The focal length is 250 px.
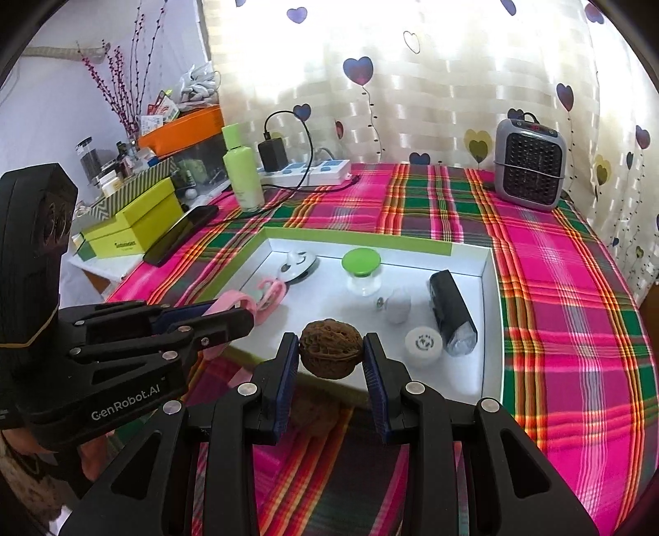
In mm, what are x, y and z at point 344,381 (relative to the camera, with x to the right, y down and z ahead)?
(12, 73, 166)

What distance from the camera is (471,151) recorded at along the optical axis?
0.430 meters

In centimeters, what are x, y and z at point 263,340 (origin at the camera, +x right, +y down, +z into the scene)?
(-5.4, 5.4, 20.4)

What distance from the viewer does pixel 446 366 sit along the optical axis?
0.514 feet

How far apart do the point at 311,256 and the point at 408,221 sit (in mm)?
138

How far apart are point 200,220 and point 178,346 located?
355 mm

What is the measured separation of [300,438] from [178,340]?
99 millimetres

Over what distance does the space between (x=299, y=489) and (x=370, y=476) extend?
0.044 m

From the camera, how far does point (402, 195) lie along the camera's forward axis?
360mm

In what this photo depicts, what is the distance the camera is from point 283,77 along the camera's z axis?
449 millimetres

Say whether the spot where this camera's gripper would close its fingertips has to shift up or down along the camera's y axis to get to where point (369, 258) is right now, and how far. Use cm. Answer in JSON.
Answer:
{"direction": "up", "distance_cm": 5.2}

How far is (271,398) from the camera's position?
74 mm

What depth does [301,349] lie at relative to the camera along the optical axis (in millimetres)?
115

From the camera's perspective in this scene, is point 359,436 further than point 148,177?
No

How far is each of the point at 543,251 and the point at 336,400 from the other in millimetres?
281

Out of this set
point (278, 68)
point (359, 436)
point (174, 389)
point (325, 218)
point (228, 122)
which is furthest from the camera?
point (228, 122)

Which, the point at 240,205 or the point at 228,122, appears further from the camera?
the point at 228,122

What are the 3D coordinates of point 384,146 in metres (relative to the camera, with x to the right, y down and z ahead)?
(0.121, -0.279, 0.486)

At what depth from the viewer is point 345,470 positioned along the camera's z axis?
0.120 metres

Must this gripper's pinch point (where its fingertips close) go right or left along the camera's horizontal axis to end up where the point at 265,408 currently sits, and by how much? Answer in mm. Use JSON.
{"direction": "left", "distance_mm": 21}

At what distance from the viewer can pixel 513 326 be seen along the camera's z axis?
165 mm

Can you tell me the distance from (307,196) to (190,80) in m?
0.464

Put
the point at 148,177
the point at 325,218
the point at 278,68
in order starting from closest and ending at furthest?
the point at 325,218, the point at 148,177, the point at 278,68

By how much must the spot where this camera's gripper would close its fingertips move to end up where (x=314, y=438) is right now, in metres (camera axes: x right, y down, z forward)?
(-0.009, 0.067, 0.009)

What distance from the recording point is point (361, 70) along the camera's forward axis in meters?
0.368

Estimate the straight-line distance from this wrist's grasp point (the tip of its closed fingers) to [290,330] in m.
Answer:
0.085
